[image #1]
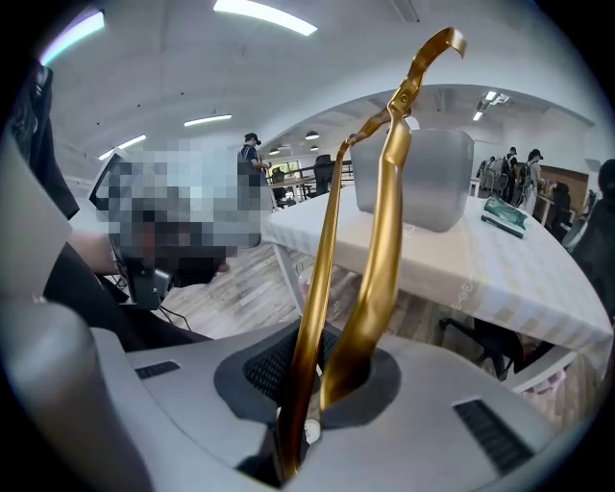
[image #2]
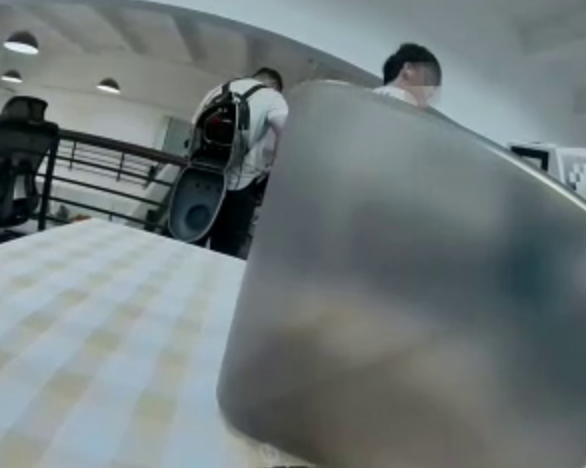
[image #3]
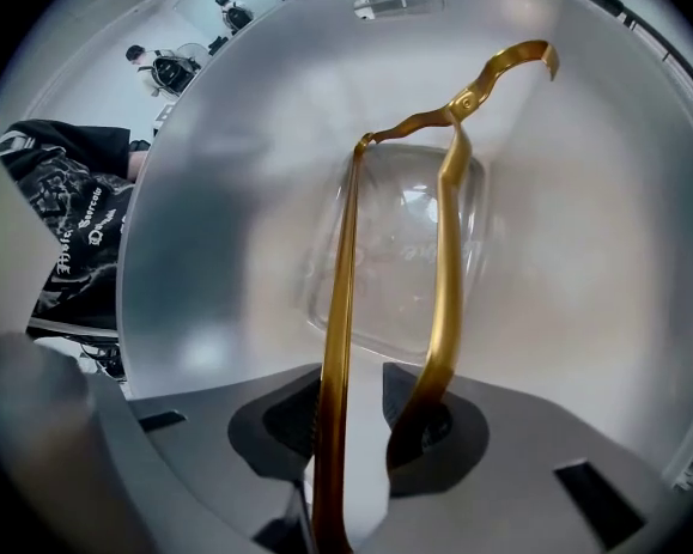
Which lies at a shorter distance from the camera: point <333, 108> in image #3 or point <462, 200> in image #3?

That's point <462, 200> in image #3.

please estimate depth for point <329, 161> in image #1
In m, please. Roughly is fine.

It's roughly 2.5 meters from the lens.

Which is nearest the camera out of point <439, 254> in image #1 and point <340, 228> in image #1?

Should be point <439, 254> in image #1.

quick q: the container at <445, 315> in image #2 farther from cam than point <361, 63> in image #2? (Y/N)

N

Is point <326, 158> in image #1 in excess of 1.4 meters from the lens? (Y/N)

Y

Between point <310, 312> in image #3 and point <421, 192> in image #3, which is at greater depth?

It would be point <310, 312> in image #3.

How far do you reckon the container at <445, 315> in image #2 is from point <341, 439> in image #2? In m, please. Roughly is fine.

Around 0.1 meters, point to point.

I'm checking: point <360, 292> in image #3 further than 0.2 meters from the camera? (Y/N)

Y

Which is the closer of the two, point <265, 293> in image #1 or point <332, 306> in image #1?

That's point <332, 306> in image #1.

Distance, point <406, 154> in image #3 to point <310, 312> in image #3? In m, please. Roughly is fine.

Straight line: 0.3 meters.

